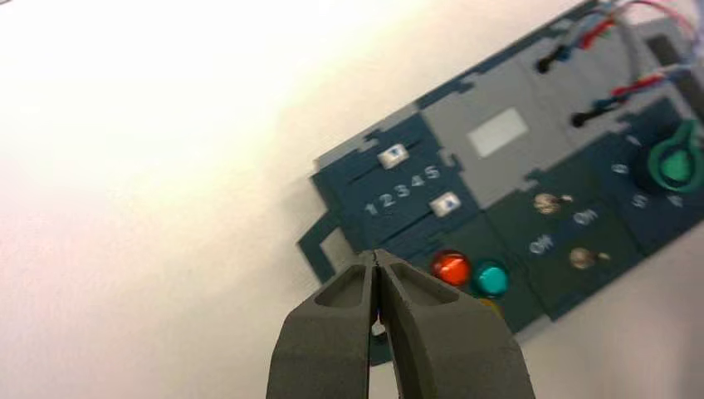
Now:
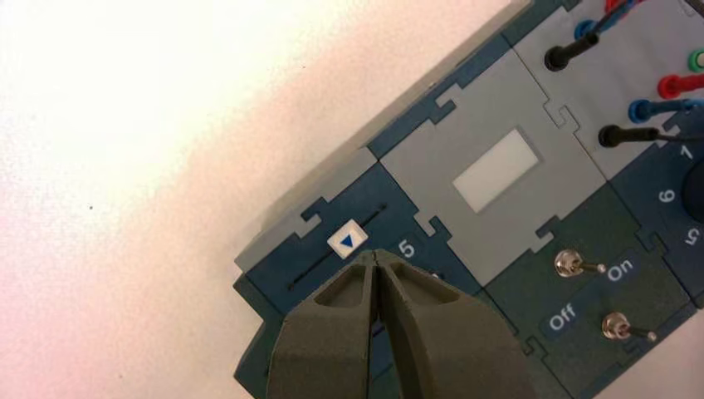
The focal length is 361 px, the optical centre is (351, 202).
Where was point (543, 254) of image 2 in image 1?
[528, 194]
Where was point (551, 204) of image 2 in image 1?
[535, 159]
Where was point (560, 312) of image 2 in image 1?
[538, 240]
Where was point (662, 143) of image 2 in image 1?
[615, 130]
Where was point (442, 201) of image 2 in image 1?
[459, 145]
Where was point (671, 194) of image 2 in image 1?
[621, 167]
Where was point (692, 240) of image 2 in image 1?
[639, 203]
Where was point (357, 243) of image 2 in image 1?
[399, 159]
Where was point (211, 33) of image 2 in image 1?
[312, 38]
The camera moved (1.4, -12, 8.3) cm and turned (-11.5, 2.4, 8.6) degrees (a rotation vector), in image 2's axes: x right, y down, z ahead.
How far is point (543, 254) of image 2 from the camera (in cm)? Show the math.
Same point in image 1: (528, 194)
Lens distortion: small
Corrected for the turn = (528, 194) rotated by (11.5, -2.4, -8.6) degrees = (506, 95)
Parallax in y = 95 - 254 = -159 px
Pixels from centre = 95 - 202 = -107 px
Depth = (focal length * move down - pixels from centre * move ahead) / parallax = (361 * (-12) - (-107) * 8.3) / (-159) = (-4332 - (-888.1)) / (-159) = -3443.9 / (-159) = 21.7 cm
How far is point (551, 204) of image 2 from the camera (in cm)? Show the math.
Same point in image 1: (535, 159)
Lens distortion: small
Corrected for the turn = (535, 159) rotated by (11.5, -2.4, -8.6) degrees = (511, 57)
Parallax in y = 57 - 204 = -147 px
Pixels from centre = 57 - 202 = -145 px
Depth = (focal length * move down - pixels from centre * move ahead) / parallax = (361 * (-12) - (-145) * 8.3) / (-147) = (-4332 - (-1203.5)) / (-147) = -3128.5 / (-147) = 21.3 cm
